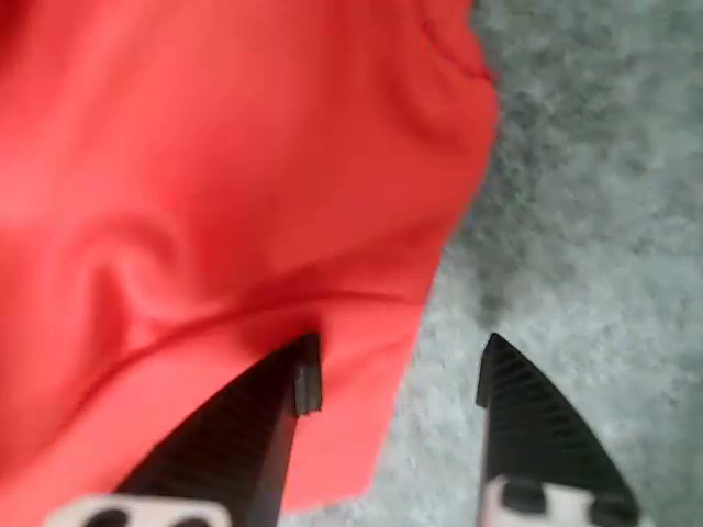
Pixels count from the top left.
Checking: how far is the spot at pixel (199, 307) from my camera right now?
approximately 12.6 cm

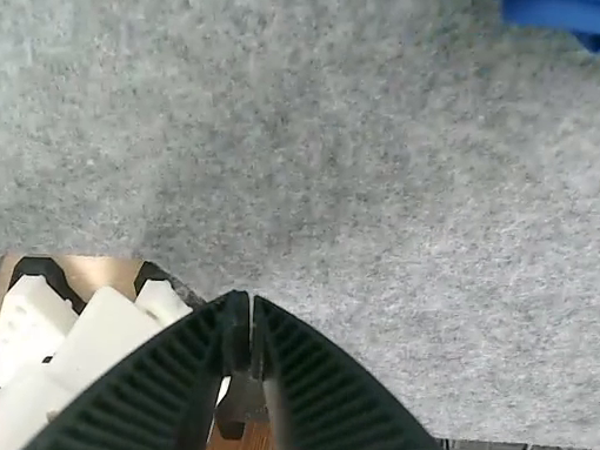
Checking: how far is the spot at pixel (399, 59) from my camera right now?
approximately 16.7 cm

